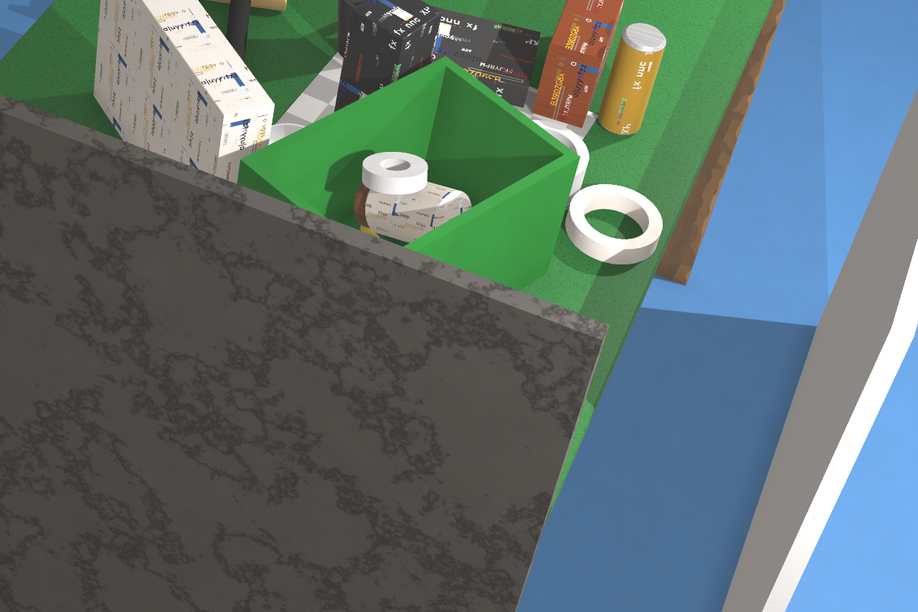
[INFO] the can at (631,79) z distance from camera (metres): 2.5
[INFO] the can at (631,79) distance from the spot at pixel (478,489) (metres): 0.8
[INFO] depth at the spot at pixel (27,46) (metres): 2.5
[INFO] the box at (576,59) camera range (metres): 2.5
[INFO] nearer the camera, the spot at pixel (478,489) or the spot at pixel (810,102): spot at pixel (478,489)
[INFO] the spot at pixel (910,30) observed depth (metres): 4.0
